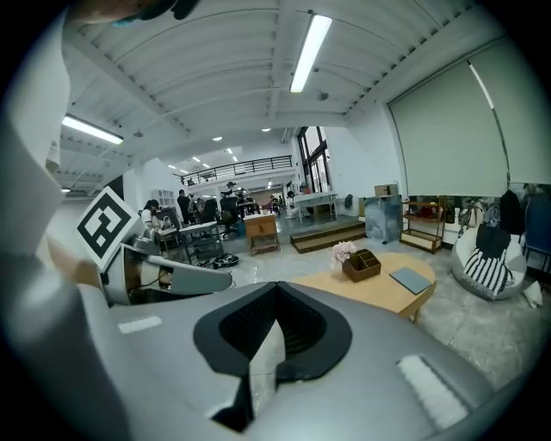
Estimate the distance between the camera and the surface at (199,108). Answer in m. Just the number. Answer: 1.64
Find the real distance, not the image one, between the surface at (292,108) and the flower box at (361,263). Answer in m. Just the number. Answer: 2.91
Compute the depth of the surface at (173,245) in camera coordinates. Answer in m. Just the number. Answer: 2.54
